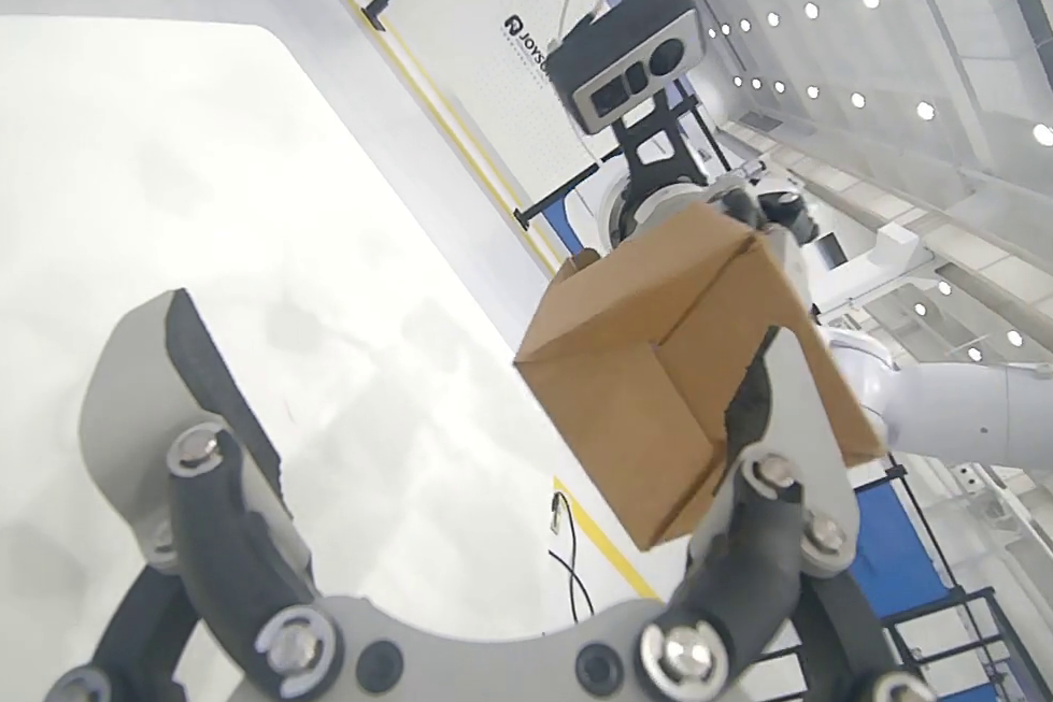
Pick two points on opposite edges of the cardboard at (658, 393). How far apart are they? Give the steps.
Actual span: about 8.1 cm
Endpoints: (568, 444), (807, 312)
Span in pixels = sqrt((807 - 568)^2 + (444 - 312)^2) = 273 px
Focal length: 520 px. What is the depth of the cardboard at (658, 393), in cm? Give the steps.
Distance = focal length * actual span / span in pixels = 520 * 8.1 / 273 = 15.4 cm
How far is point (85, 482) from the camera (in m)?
0.218
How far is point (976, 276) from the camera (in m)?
4.704
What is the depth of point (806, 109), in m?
6.134
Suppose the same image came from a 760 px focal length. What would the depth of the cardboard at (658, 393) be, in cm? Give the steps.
Distance = focal length * actual span / span in pixels = 760 * 8.1 / 273 = 22.5 cm
